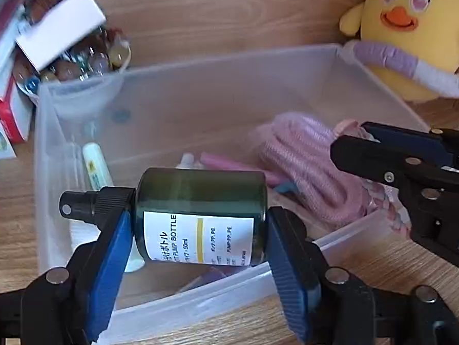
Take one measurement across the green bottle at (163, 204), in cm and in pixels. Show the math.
Physical size ≈ 3.8 cm
Edges: (161, 260), (165, 168)
Size in the image = √((165 - 161)² + (260 - 168)²) = 92 px
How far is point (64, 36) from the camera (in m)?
0.230
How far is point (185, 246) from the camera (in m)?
0.115
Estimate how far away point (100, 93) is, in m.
0.220
